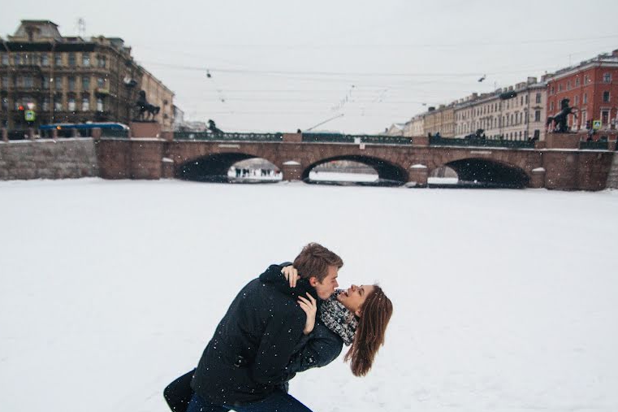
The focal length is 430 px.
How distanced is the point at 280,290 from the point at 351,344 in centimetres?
74

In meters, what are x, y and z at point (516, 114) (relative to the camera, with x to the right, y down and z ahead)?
(33.07, -14.66, 68.61)

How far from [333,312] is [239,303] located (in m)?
0.54

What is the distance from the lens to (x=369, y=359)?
8.02 feet

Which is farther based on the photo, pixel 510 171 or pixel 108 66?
pixel 108 66

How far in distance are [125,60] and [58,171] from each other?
31296 mm

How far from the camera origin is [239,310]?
2407 mm

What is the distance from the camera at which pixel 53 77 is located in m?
50.9

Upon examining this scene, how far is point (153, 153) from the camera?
3521 centimetres

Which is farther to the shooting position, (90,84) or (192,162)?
(90,84)

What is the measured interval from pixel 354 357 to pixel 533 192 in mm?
35429

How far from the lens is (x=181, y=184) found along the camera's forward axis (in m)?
32.7

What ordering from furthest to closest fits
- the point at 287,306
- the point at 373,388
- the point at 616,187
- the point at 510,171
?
the point at 510,171, the point at 616,187, the point at 373,388, the point at 287,306

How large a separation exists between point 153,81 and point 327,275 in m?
75.2

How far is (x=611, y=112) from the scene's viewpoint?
54.1 m

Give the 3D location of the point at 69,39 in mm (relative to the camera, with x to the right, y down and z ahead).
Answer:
(-29674, -20610, 52203)

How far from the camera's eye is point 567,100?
118ft

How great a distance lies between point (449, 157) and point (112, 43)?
44.1 metres

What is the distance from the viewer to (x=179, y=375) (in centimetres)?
445

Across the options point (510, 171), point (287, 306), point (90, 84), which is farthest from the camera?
point (90, 84)

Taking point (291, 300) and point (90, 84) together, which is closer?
point (291, 300)

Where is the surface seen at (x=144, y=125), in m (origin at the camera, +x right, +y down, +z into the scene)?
(-13.60, -6.66, 35.06)

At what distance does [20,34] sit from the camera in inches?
2101
